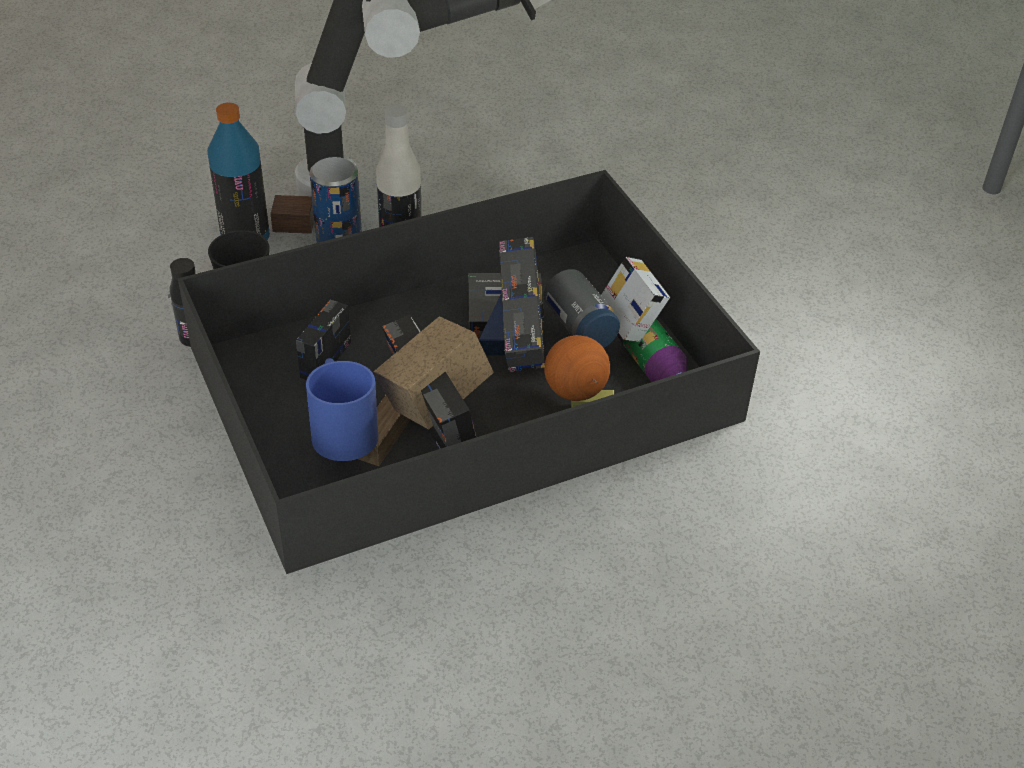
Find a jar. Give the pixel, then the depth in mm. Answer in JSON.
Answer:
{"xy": [581, 307], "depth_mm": 1681}

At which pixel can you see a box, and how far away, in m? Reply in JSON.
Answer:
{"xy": [521, 305], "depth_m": 1.651}

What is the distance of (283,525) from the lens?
4.729 ft

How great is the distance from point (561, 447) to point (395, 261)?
1.307ft

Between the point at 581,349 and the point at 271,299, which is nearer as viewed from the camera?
the point at 581,349

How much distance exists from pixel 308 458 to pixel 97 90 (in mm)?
907

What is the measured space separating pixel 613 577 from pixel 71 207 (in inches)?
39.45

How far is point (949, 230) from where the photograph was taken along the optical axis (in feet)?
6.490

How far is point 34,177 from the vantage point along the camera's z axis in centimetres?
201.1

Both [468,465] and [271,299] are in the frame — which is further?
[271,299]

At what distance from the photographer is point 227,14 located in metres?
2.366

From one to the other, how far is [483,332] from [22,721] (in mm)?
695

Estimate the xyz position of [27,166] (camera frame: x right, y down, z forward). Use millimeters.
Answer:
(-732, -329, 2030)

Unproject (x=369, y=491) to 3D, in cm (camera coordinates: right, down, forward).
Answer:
(-15.5, 11.7, 146.5)

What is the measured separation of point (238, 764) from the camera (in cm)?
133.0

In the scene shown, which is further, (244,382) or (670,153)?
(670,153)

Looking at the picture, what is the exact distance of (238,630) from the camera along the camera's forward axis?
144.3 cm

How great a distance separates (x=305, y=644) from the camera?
4.701 ft

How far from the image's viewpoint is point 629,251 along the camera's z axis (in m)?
1.849
